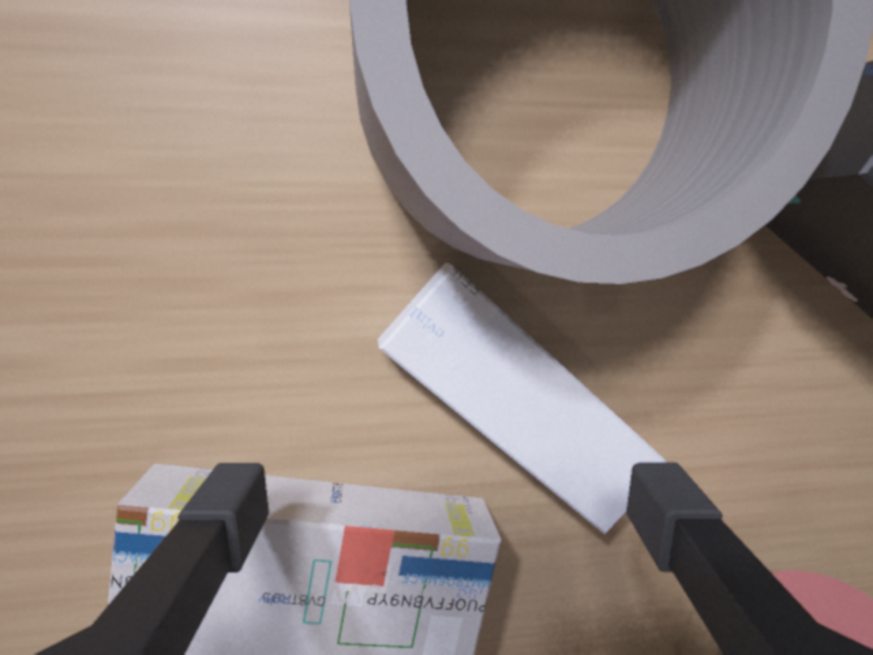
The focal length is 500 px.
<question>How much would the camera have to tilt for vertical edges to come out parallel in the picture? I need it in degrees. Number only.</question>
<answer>76</answer>
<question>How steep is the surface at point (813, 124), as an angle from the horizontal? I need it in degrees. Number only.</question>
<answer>0</answer>
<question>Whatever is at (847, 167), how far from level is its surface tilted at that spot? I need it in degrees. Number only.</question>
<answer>90</answer>
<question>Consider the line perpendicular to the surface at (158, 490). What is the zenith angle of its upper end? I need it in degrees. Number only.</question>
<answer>90</answer>
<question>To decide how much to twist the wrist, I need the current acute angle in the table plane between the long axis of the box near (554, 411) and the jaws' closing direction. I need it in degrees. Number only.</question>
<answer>42</answer>
